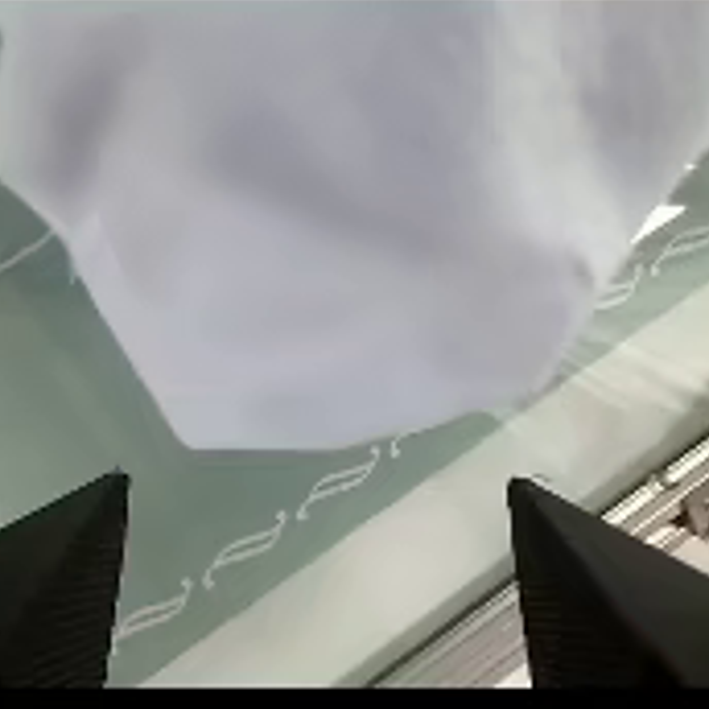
Prompt: Tell me the distance from the camera to pixel (x=232, y=579).
Response: approximately 305 millimeters

Prompt: Tell me the distance from the camera to pixel (x=228, y=72).
Response: approximately 256 millimeters

Prompt: Tell me the distance from the camera to pixel (x=166, y=319).
Response: approximately 271 millimeters

